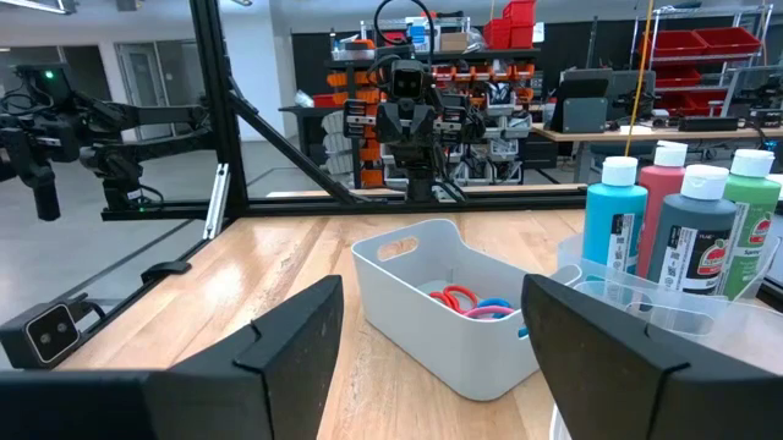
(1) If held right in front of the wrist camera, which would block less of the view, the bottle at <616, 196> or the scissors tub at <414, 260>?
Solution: the bottle
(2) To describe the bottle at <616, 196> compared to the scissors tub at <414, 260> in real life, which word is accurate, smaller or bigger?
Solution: smaller
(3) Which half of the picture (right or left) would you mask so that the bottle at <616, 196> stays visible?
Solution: left
